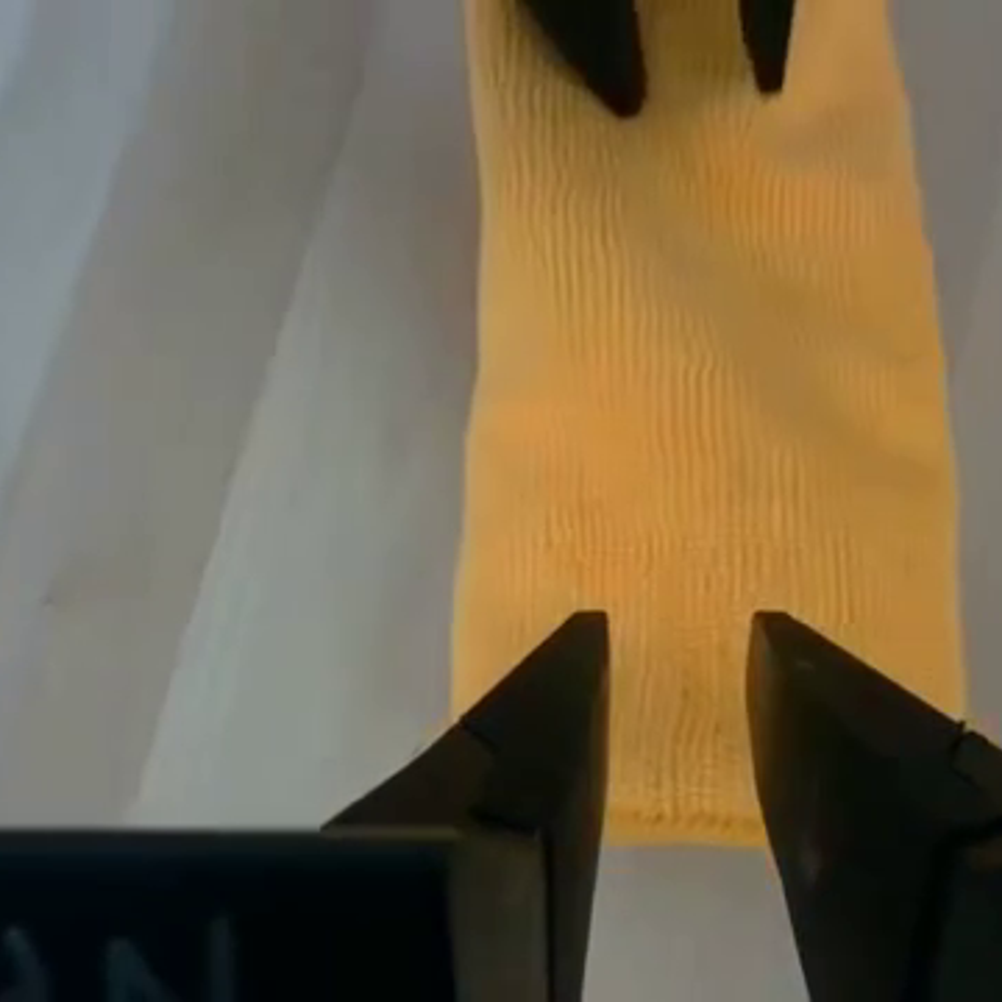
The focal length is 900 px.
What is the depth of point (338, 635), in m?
0.187
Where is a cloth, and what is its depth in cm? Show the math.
Location: (708, 468)
Opposite edges: (471, 421), (944, 421)
Apparent span = 944 - 471 = 473 px
True span ≈ 8.3 cm
Distance from the camera = focal length × true span / apparent span = 900 × 8.3 / 473 = 15.8 cm
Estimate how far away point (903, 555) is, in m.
0.150
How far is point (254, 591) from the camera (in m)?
0.189
